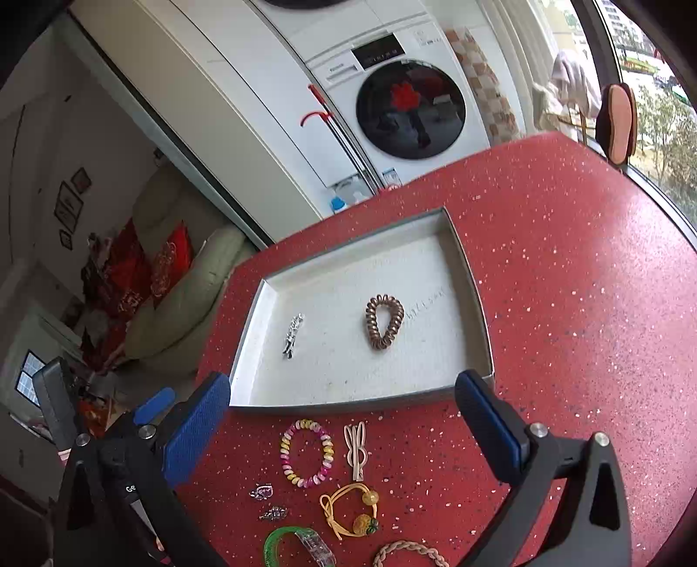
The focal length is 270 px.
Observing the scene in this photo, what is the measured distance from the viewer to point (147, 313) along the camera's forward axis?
1240mm

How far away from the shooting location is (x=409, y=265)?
1.002 feet

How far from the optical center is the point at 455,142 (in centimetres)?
102.0

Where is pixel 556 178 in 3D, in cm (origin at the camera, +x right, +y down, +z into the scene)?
(29.5, -16.4, 25.1)

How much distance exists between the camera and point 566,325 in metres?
0.167

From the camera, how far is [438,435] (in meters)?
0.183

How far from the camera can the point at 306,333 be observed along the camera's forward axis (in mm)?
330

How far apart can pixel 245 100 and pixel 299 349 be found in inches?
41.74

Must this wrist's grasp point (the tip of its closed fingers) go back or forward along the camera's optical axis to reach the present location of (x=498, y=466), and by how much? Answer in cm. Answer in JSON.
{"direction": "back", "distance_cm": 6.6}

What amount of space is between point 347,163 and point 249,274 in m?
0.921

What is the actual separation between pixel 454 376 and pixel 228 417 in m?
0.295

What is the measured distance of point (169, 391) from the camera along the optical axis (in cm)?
23.0

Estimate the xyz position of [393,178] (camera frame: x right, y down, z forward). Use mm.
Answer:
(255, -581, 1195)

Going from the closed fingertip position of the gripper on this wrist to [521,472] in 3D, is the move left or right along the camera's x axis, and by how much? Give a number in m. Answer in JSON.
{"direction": "right", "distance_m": 0.051}

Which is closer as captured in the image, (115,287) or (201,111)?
(201,111)

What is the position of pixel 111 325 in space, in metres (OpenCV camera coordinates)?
(-2.278, 0.274, 1.925)

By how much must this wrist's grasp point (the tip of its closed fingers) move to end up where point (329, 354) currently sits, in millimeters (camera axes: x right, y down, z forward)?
(-13, 25, 159)

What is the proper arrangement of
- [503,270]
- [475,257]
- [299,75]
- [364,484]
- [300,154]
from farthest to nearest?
[300,154], [299,75], [475,257], [503,270], [364,484]

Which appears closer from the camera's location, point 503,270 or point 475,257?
point 503,270

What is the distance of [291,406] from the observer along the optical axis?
0.765 feet

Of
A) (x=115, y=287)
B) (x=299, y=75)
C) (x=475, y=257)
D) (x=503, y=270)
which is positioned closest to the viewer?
(x=503, y=270)

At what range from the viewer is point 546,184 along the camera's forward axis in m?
0.255

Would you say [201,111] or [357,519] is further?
[201,111]

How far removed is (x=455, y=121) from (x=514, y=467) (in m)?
1.308

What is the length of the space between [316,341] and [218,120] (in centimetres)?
91.8

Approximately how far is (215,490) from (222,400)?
28.2 centimetres

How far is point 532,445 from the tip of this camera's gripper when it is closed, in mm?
93
